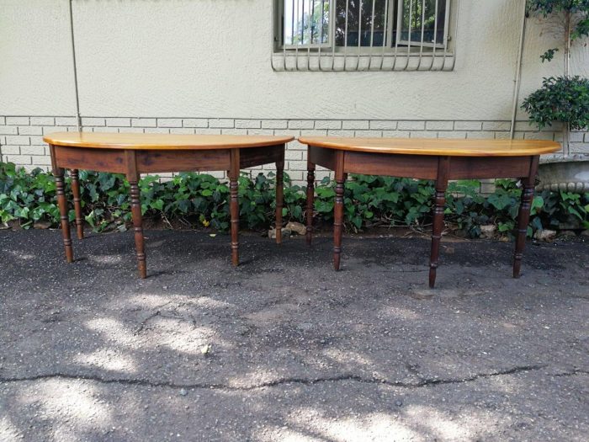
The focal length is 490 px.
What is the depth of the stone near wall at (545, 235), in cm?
405.5
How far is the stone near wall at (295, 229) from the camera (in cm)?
421.9
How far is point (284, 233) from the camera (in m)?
4.17
